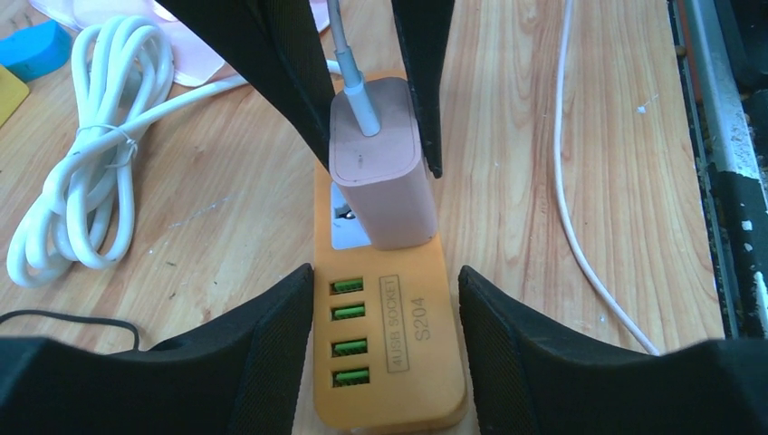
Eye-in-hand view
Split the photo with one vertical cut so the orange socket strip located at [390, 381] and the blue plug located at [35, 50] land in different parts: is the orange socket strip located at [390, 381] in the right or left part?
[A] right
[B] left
A
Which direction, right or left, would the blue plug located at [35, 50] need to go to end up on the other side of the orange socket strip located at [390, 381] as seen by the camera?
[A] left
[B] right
B
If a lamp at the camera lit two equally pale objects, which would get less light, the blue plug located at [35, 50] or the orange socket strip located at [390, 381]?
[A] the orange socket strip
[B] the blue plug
B
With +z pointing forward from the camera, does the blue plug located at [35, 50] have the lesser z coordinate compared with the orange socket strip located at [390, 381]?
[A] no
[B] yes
A
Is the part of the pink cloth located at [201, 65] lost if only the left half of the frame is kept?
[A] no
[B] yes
A
